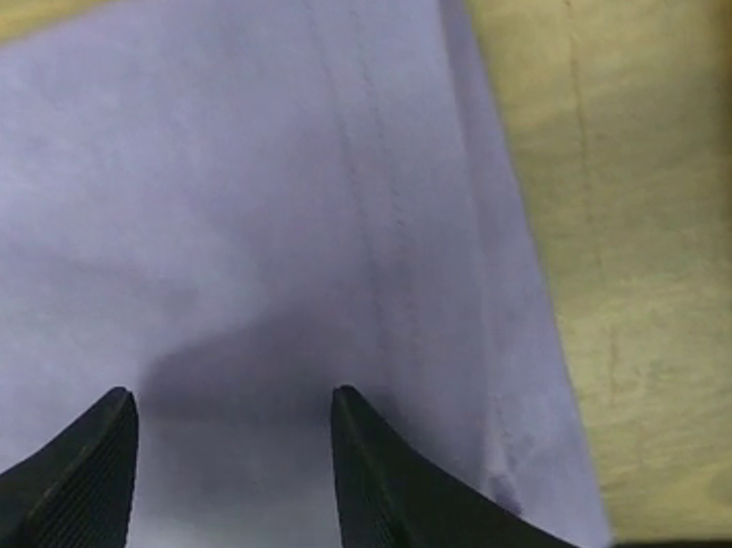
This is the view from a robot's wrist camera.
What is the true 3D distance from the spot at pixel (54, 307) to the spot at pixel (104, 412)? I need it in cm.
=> About 4 cm
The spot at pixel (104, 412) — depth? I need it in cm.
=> About 13 cm
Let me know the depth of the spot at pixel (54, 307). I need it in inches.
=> About 6 in
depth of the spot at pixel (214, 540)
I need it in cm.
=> About 16 cm
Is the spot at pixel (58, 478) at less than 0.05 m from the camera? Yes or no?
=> No
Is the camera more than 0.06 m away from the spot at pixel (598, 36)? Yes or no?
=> Yes
